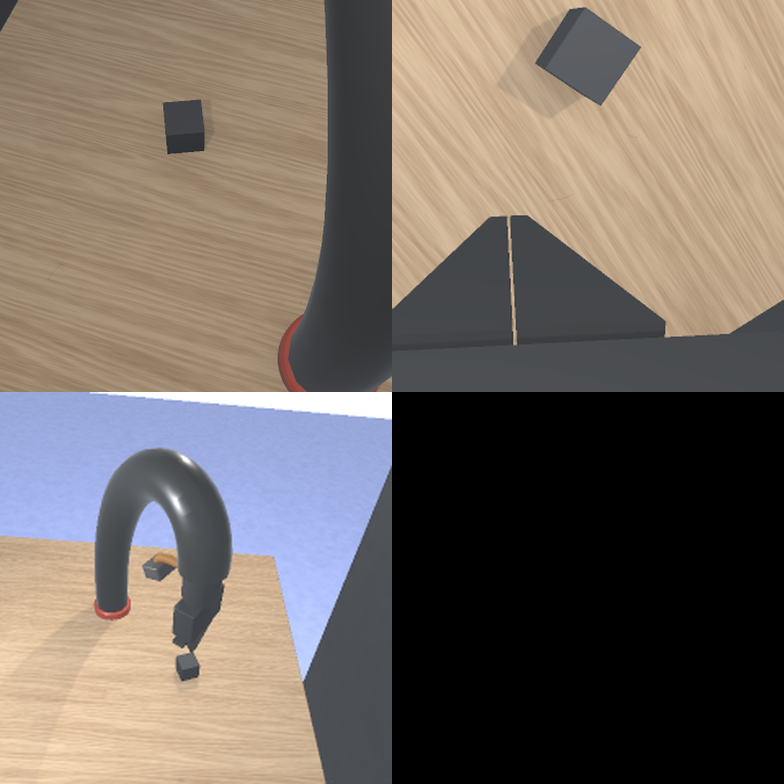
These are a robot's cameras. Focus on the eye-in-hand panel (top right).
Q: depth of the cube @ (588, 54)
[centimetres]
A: About 26 centimetres.
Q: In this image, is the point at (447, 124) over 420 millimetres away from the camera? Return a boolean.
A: False
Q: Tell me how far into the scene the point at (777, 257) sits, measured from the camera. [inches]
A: 16 inches, roughly.
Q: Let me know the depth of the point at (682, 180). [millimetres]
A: Estimated at 353 millimetres.
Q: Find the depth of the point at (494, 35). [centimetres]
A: Maybe 28 centimetres.
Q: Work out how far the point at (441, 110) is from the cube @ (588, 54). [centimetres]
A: Close to 10 centimetres.
